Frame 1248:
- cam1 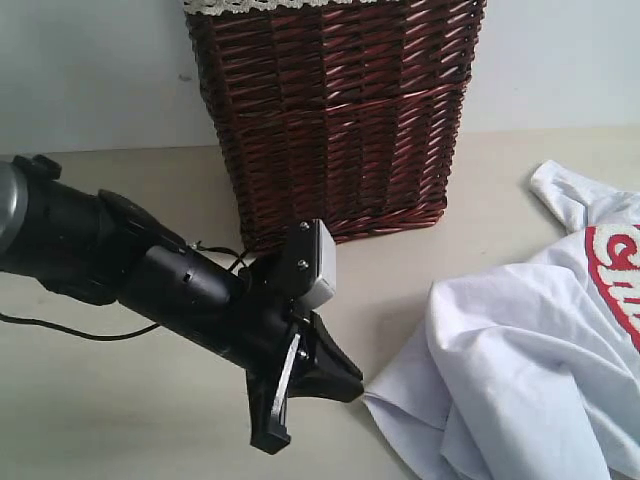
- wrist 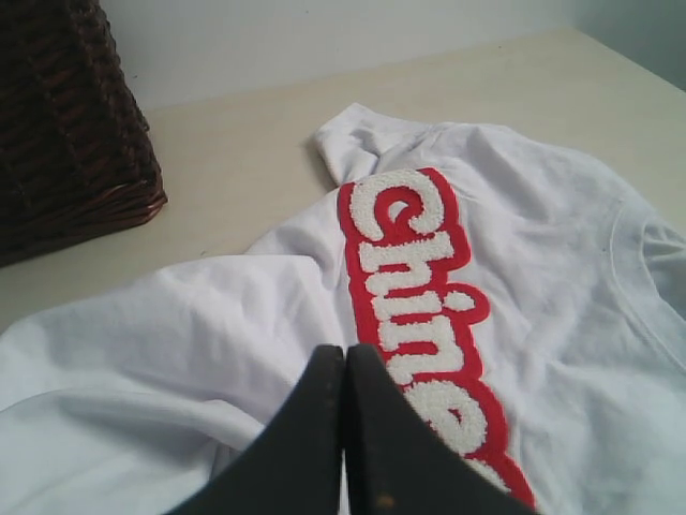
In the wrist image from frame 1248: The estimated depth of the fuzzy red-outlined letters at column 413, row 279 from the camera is 36.7 cm.
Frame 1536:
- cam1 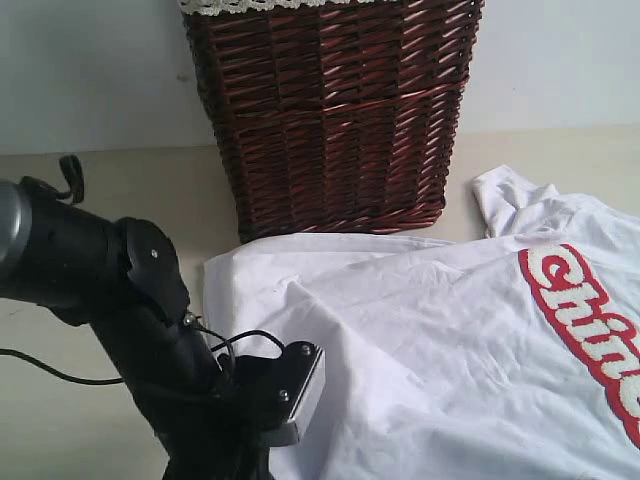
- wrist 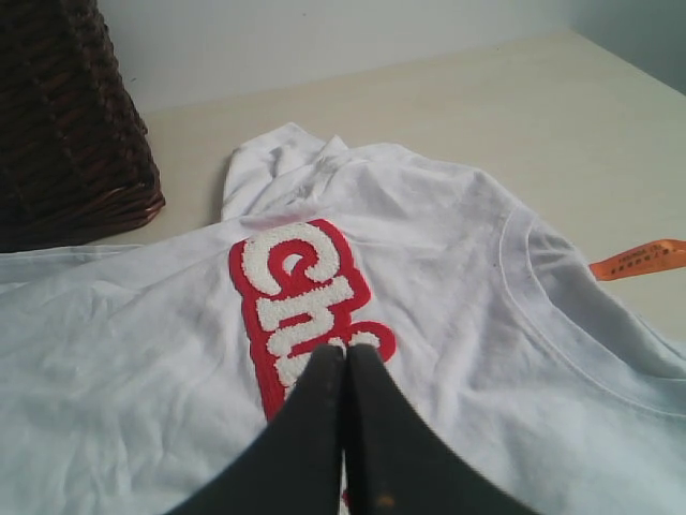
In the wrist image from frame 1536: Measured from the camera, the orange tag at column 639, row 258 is 35.8 cm away.
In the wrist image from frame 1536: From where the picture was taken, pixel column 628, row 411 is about 27.6 cm away.
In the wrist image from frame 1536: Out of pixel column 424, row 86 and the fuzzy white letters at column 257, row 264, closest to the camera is the fuzzy white letters at column 257, row 264.
